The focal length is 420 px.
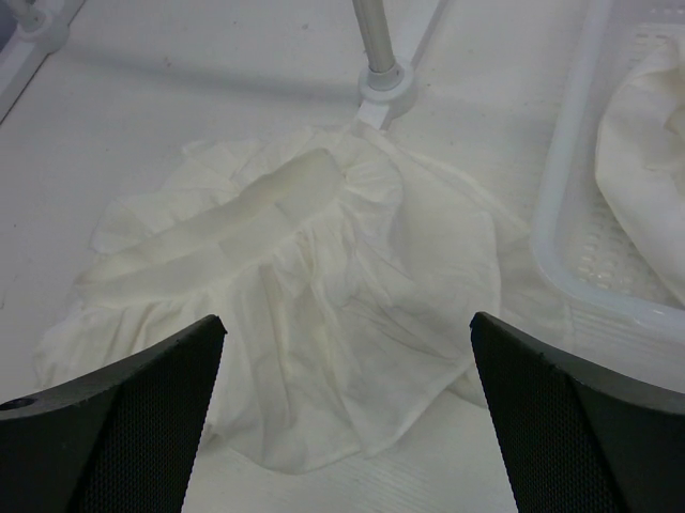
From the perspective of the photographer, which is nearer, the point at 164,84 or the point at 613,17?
the point at 613,17

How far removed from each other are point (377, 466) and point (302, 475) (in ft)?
0.203

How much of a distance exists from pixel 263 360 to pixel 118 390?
0.254 m

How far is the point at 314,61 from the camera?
0.472m

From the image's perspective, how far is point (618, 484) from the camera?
0.227 ft

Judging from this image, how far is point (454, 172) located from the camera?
39.0 cm

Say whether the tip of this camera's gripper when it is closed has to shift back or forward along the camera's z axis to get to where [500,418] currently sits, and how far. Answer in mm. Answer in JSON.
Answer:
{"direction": "back", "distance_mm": 27}

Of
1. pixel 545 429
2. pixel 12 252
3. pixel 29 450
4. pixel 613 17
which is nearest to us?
pixel 29 450

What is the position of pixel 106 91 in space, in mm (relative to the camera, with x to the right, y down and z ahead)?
(-314, -221, 534)

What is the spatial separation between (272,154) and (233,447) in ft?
0.816

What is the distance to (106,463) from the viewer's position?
78 millimetres

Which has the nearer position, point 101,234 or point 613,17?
point 613,17

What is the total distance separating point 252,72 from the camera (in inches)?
19.18

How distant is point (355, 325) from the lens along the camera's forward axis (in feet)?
0.964

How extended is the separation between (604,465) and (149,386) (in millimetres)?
93

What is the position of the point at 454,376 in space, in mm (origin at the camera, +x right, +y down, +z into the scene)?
(73, 81, 299)

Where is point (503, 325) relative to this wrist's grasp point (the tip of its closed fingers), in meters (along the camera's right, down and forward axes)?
(0.048, 0.001, -0.022)

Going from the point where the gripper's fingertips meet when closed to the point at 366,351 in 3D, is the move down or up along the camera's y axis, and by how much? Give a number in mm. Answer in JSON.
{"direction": "down", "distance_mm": 44}

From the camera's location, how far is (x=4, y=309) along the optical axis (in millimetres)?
458

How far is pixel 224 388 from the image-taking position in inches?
12.58

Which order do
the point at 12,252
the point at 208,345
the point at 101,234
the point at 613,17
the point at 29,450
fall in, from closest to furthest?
the point at 29,450 < the point at 208,345 < the point at 613,17 < the point at 101,234 < the point at 12,252

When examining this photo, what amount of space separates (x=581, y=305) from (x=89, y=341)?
343 millimetres

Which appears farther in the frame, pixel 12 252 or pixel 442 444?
pixel 12 252

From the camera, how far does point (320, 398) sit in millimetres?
351

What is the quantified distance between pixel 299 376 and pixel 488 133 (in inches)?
11.07

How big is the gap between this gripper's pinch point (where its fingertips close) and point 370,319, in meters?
0.144

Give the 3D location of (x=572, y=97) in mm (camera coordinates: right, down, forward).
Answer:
(147, -110, 277)
